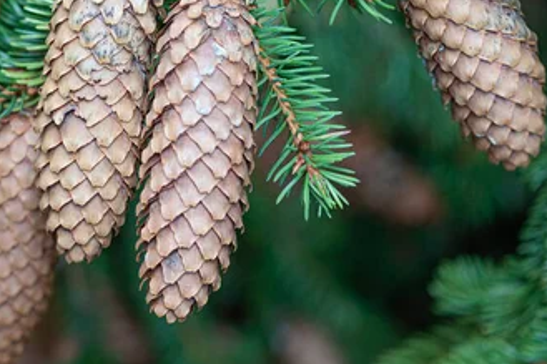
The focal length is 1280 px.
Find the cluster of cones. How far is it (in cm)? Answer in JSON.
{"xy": [118, 123], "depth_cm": 41.5}
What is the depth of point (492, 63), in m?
0.423
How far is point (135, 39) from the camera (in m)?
0.422
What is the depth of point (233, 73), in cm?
41.0
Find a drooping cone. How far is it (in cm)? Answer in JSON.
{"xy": [198, 147], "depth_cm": 40.5}
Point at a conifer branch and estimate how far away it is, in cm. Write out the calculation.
Location: (300, 118)
Endpoints: (268, 9), (326, 213)
Size in pixels = √((326 - 268)² + (213 - 9)²) = 212 px
True size ≈ 7.2 cm
Depth = focal length × true size / size in pixels = 1280 × 7.2 / 212 = 43.5 cm
